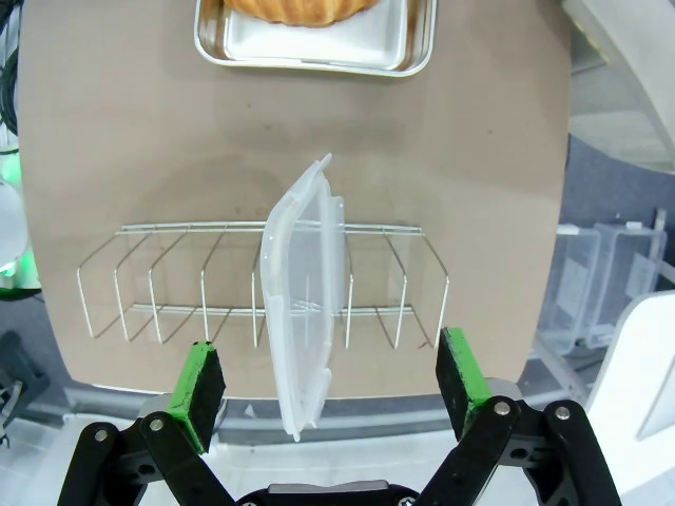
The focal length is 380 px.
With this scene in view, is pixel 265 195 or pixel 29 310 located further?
pixel 29 310

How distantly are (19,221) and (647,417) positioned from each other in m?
1.171

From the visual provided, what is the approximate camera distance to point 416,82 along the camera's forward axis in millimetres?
325

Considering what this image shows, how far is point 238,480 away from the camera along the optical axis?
1377mm

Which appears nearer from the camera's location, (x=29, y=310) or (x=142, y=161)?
(x=142, y=161)

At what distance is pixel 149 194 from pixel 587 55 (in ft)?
1.578

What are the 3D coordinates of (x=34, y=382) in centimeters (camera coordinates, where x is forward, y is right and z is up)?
(149.8, -164.5, -65.2)

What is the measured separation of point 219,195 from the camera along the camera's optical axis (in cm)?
35.0

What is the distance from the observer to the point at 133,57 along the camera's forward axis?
0.995 ft

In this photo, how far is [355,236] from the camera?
36.9 cm

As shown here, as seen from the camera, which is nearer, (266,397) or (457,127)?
(457,127)

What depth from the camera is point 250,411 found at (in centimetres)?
159.3

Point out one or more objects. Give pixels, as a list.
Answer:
- clear lid (300, 307)

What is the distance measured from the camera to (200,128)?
0.329 meters

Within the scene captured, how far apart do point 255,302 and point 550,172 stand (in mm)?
338

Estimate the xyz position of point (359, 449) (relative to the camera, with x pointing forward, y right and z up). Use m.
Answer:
(1.573, 0.077, -0.849)

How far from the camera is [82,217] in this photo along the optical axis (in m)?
0.348

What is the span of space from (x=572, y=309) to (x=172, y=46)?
5.348 feet
